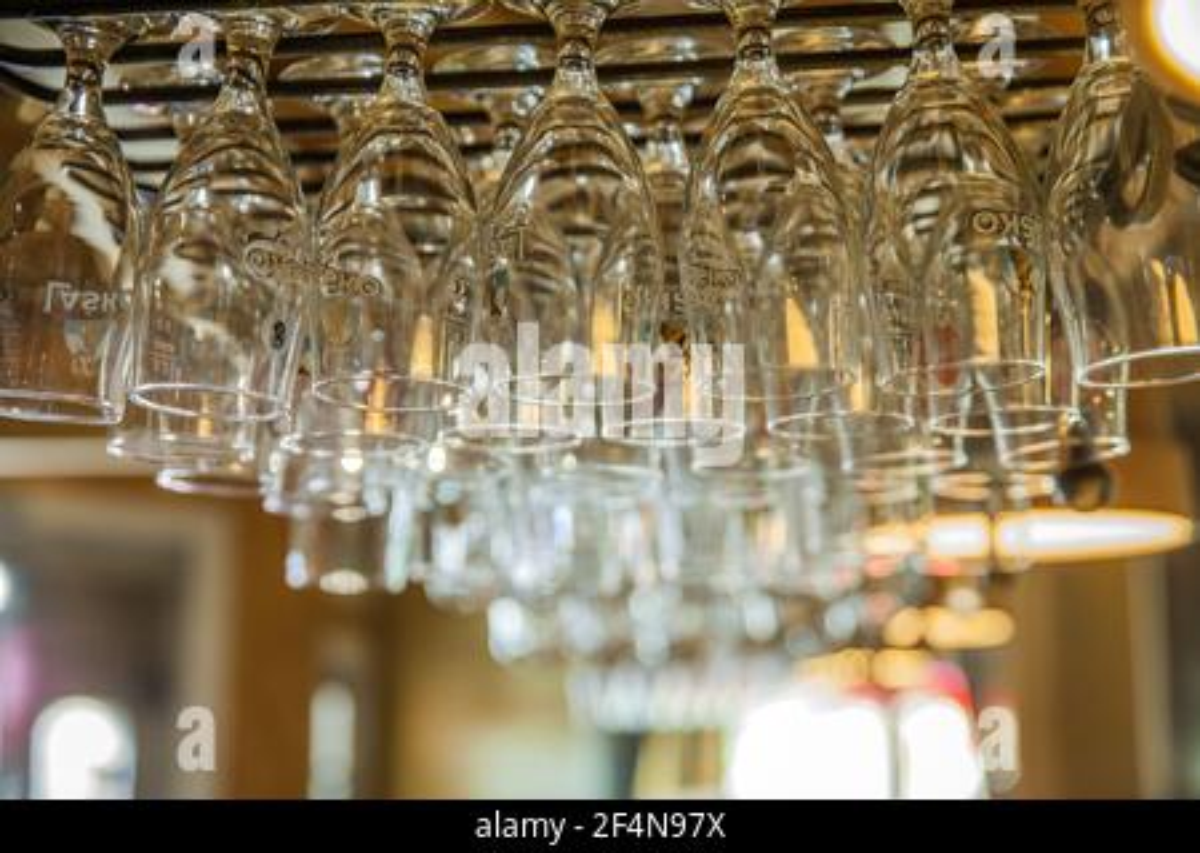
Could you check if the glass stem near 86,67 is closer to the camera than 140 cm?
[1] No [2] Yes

[2]

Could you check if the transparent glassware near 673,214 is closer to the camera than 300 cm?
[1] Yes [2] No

[1]

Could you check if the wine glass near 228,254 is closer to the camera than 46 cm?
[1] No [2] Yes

[1]

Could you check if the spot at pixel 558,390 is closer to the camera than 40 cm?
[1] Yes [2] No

[2]

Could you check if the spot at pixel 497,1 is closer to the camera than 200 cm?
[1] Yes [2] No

[1]

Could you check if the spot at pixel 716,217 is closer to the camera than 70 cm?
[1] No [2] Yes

[1]

